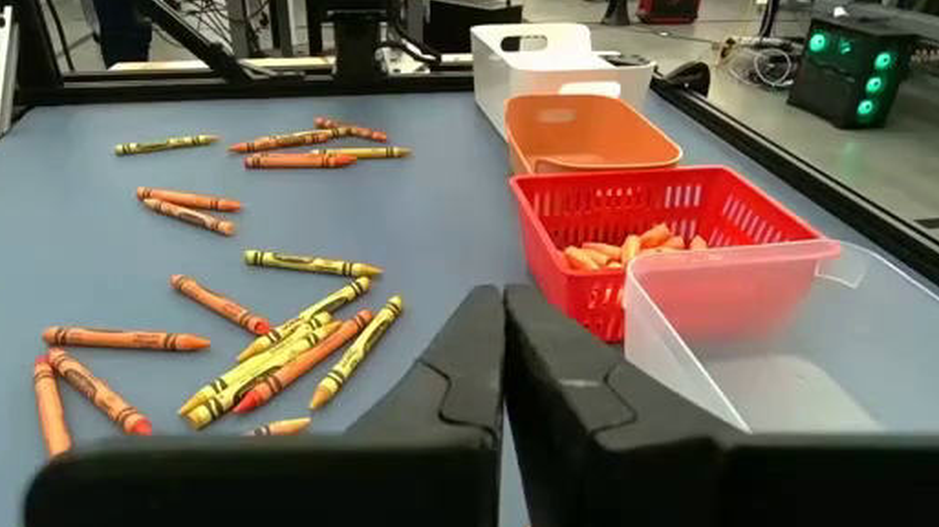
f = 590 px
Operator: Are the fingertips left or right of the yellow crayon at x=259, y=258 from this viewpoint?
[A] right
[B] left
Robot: A
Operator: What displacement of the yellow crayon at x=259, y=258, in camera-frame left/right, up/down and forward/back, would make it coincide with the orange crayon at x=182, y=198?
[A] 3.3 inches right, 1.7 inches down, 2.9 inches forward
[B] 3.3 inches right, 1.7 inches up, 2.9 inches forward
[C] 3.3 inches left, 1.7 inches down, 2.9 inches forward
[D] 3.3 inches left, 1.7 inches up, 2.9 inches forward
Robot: D
